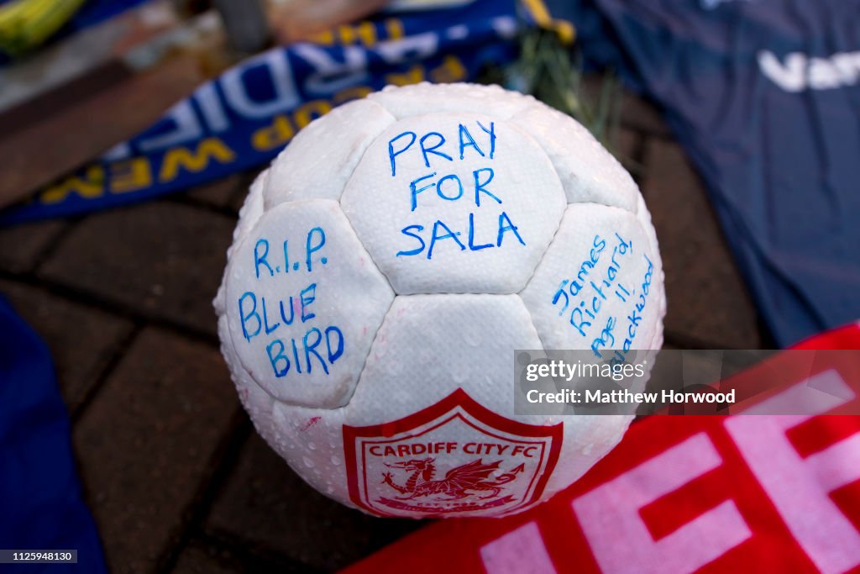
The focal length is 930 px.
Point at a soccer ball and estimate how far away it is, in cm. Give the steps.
Position in the image: (434, 297)
Opposite edges: (300, 472), (568, 118)
Apparent size = √((568 - 300)² + (472 - 118)²) = 444 px
Physical size ≈ 20.7 cm
Distance from the camera = focal length · physical size / apparent size = 930 · 20.7 / 444 = 43.4 cm
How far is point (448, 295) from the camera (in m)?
0.416
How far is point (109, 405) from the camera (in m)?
0.608
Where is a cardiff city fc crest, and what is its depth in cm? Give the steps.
Position in the image: (450, 461)
Opposite edges: (347, 468), (557, 456)
Apparent size = √((557 - 347)² + (468 - 456)²) = 210 px
Physical size ≈ 9.8 cm
Distance from the camera = focal length · physical size / apparent size = 930 · 9.8 / 210 = 43.4 cm
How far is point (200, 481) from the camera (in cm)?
57.7
